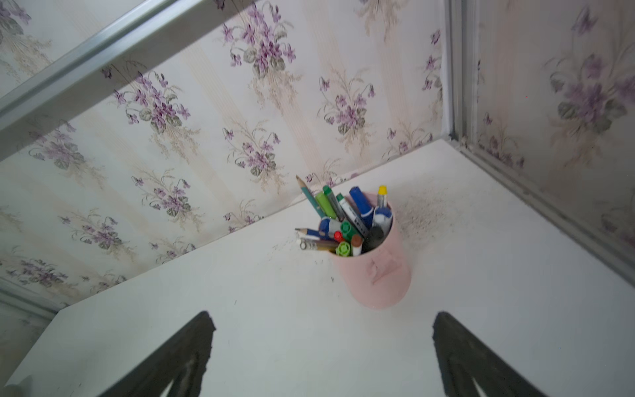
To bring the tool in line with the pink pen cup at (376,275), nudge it right.
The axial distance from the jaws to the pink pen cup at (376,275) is 13.3 cm.
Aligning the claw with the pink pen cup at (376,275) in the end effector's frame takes 6.8 cm to the right and 10.4 cm down.
